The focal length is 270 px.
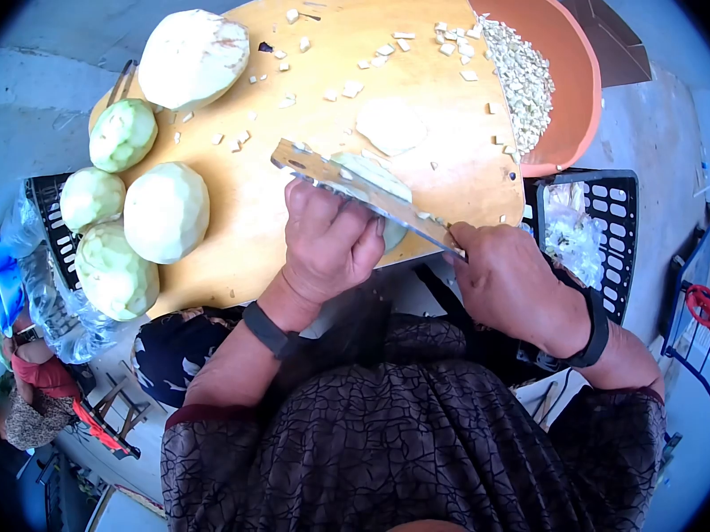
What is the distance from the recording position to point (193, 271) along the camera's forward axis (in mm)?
327

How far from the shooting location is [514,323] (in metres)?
0.165

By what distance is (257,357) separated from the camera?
247mm

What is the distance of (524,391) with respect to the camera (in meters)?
0.855

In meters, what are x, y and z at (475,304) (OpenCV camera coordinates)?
(0.088, 0.028, 0.185)

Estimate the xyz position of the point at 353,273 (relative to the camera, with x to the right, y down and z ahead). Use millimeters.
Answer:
(-1, 7, 242)

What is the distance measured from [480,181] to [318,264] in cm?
23.4

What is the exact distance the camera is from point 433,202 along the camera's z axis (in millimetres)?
313

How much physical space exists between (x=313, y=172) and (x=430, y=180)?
0.634ft

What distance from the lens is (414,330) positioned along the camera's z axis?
0.345 metres

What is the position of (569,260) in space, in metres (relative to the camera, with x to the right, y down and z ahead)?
(0.561, -0.017, 0.552)

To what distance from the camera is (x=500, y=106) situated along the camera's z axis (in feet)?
0.882

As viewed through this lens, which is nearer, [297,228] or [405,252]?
[297,228]

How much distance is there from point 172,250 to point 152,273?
0.085 m

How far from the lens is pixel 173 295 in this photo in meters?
0.340

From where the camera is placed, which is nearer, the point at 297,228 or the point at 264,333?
the point at 297,228

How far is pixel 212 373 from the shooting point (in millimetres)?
234

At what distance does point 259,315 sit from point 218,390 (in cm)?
9.0

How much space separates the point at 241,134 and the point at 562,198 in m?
0.706

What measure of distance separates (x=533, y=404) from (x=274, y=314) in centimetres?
118.8

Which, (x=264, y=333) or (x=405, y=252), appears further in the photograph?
(x=405, y=252)
